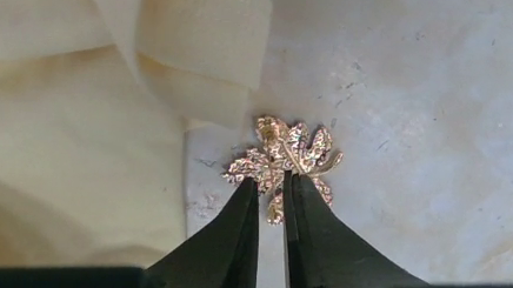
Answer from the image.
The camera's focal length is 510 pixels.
- the pale yellow garment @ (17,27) depth along approach from the fingertips: 1.2 in.
- left or right from the gripper to the pale yellow garment: Left.
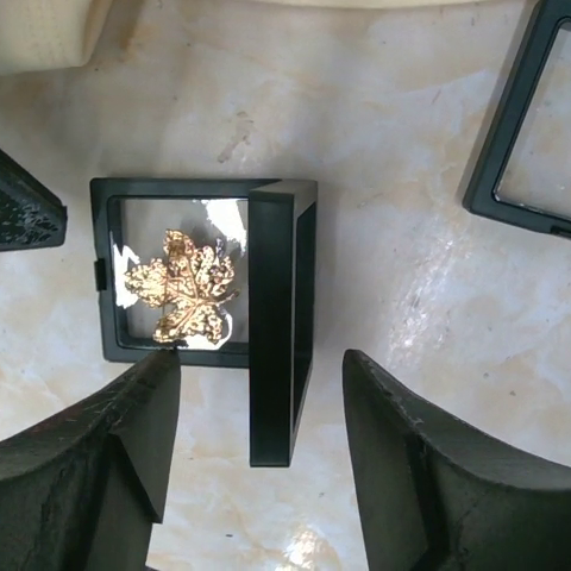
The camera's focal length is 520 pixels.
- the pale yellow garment @ (12,36) depth along approach from the fingertips: 2.7 in.
- left or right from the gripper to the pale yellow garment @ (12,36): Left.
